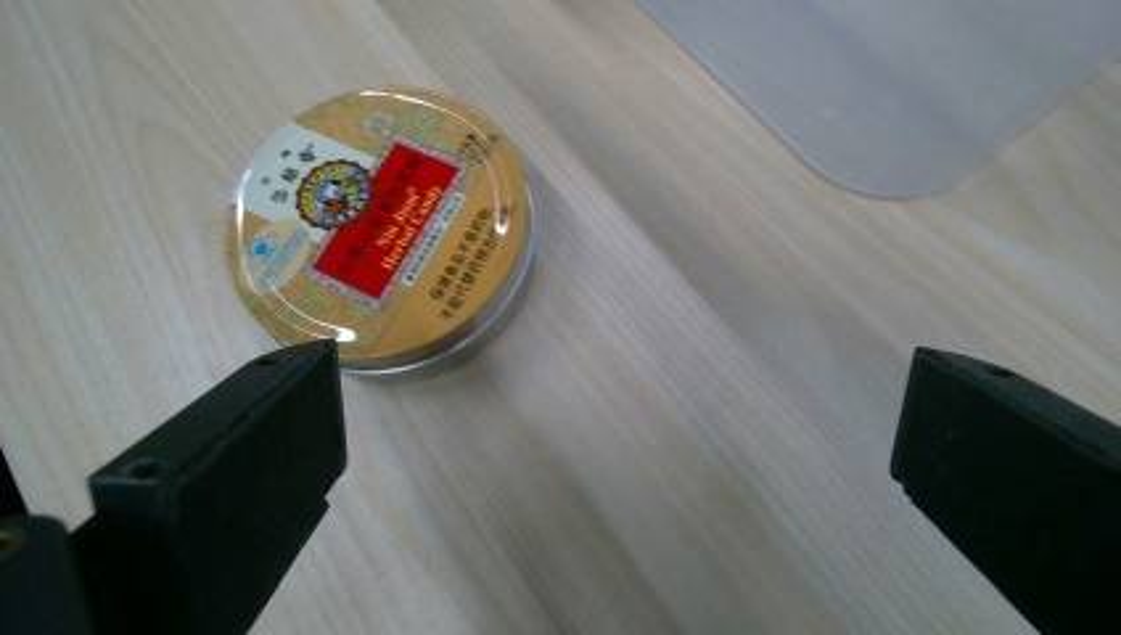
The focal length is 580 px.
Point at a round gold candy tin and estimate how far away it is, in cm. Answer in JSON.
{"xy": [379, 228], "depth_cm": 12.9}
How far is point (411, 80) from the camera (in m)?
0.170
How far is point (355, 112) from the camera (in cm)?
13.9
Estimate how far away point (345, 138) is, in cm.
13.7
